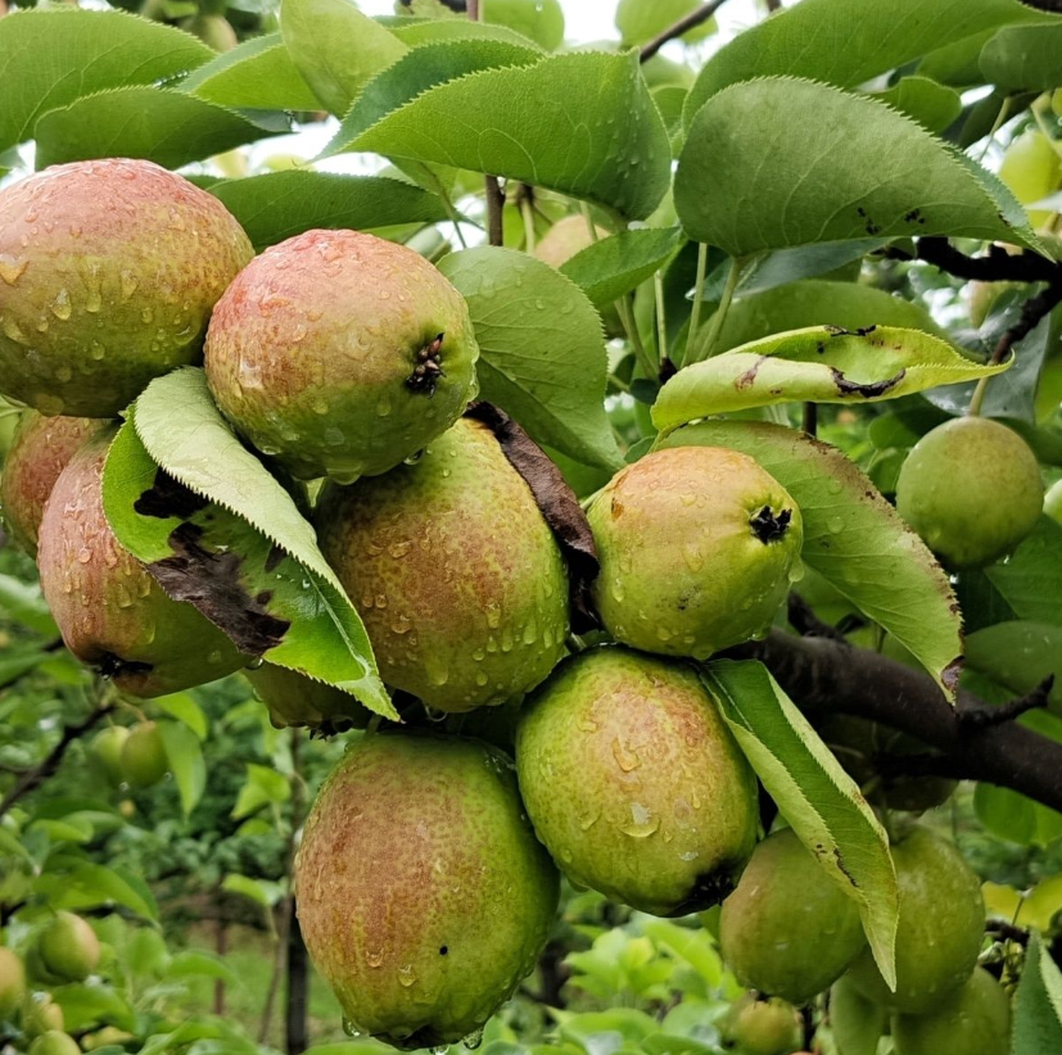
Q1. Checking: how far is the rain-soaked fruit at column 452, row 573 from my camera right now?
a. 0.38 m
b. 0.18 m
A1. a

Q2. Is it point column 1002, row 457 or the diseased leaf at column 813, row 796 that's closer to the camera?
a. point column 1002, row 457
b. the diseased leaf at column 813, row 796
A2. b

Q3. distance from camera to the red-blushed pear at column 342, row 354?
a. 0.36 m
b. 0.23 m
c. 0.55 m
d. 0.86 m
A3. a

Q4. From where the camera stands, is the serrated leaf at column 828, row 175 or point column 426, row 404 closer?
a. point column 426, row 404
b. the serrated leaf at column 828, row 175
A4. a

